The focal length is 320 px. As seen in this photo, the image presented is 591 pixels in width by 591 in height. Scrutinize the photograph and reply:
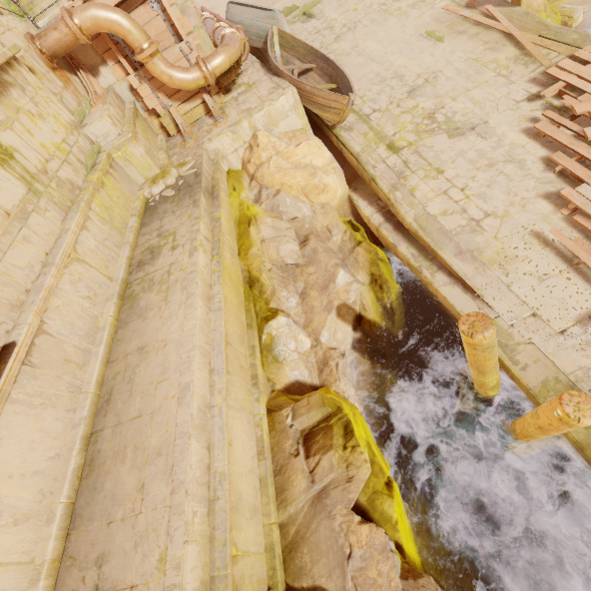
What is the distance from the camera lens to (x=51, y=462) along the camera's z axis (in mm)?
3877

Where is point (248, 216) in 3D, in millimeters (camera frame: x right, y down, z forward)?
(-1142, -1919, 7683)

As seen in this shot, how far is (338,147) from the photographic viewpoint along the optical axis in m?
9.15

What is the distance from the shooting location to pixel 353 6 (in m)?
11.2

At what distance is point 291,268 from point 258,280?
840 mm

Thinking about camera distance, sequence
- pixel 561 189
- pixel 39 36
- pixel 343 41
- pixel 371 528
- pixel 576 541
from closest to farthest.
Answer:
pixel 371 528 → pixel 576 541 → pixel 561 189 → pixel 39 36 → pixel 343 41

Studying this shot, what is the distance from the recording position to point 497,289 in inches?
223

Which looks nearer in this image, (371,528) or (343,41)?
(371,528)

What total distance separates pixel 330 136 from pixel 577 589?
1035cm

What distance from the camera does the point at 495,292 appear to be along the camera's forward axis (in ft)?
18.5

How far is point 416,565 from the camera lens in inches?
171

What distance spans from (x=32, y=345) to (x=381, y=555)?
506 cm

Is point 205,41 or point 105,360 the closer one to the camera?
point 105,360

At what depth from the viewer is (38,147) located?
19.0ft

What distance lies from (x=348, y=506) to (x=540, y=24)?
11.7m

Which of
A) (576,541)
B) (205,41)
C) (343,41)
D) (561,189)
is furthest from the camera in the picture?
(343,41)

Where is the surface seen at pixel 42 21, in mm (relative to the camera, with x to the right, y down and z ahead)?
(-7288, -7900, 9102)

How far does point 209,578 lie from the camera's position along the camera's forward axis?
3.18m

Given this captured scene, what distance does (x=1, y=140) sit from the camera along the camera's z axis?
5.15m

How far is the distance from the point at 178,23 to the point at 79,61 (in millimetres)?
2729

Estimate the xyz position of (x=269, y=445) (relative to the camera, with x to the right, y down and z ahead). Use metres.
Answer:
(-0.39, 2.23, 4.77)

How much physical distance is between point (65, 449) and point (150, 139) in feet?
25.9

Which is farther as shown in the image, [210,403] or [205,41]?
[205,41]
